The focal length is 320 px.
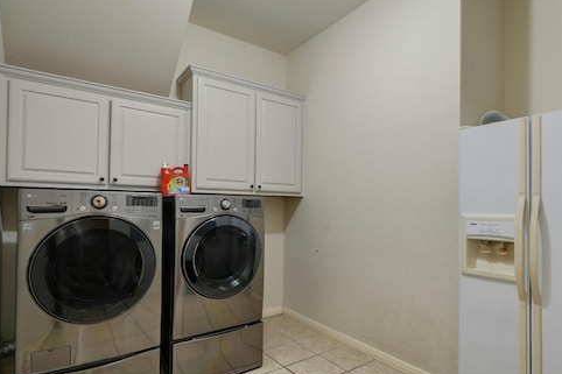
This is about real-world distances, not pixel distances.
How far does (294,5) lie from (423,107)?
137cm

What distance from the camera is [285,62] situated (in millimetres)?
3569

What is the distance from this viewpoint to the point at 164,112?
2526mm

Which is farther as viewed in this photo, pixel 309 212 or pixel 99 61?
pixel 309 212

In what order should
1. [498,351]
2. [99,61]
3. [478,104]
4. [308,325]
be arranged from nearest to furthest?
[498,351] → [478,104] → [99,61] → [308,325]

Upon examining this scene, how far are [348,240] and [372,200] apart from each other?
16.8 inches

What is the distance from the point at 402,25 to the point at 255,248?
6.16ft

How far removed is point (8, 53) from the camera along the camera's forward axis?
225 centimetres

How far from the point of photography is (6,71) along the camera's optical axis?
2072mm

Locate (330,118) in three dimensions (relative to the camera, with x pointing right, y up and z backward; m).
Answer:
(0.45, 0.60, -2.88)

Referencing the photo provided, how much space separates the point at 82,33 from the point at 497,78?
277 centimetres

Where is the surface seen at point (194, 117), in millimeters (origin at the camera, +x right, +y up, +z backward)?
(-647, 524, -2576)

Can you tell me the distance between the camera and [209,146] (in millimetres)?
2625

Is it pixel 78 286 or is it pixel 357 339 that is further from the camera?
pixel 357 339

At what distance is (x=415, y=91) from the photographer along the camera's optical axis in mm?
2139

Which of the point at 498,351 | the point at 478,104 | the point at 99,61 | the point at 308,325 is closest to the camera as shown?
the point at 498,351

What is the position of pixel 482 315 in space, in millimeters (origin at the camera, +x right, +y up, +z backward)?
(1064, -677, -1571)

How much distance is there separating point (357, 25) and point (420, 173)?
1.39m

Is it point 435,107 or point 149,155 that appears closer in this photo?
point 435,107

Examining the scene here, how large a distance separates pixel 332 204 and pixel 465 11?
5.36 feet

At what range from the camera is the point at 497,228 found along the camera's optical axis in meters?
1.53

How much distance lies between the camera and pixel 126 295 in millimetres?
1856

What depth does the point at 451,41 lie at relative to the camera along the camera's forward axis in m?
1.94
